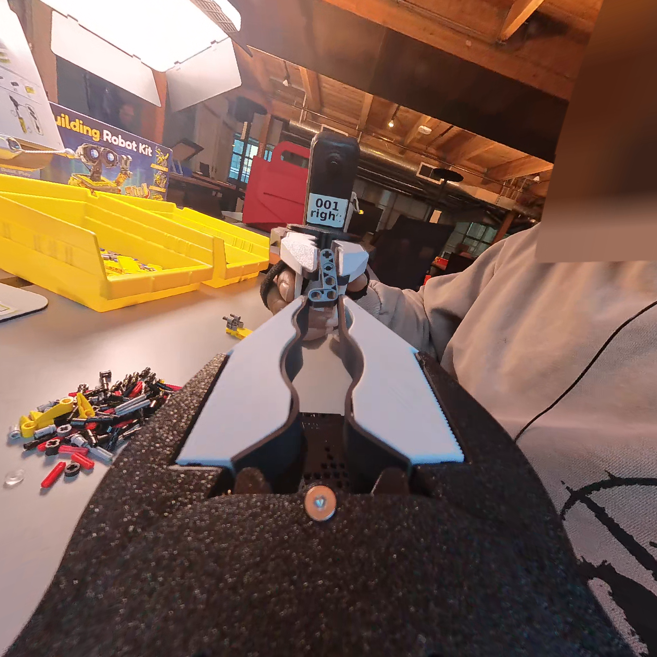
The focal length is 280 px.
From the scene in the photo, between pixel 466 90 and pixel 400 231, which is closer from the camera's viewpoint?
pixel 400 231

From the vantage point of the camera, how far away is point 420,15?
2932 mm

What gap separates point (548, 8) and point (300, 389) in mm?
4613

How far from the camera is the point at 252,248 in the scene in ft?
2.33

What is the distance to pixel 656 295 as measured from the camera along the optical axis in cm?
19.1

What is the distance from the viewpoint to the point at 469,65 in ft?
10.46

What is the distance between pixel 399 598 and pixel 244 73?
6.96 meters

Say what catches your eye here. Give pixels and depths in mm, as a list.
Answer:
- bench [149, 341]: 333 mm
- grey L-shaped beam [325, 279]: 149 mm

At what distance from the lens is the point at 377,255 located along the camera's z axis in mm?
1524

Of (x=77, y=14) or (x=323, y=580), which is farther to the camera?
(x=77, y=14)

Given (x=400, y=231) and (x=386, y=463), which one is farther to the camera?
(x=400, y=231)

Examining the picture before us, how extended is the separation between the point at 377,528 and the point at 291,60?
4.73 metres

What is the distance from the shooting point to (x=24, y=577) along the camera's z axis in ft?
0.43

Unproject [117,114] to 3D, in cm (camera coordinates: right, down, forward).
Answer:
(-42.2, -42.8, 55.2)

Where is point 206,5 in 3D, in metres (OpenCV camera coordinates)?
(-0.181, -0.478, 0.408)

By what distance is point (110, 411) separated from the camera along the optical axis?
0.714ft

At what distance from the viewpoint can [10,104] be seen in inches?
10.67

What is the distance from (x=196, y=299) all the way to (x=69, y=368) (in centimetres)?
23.9
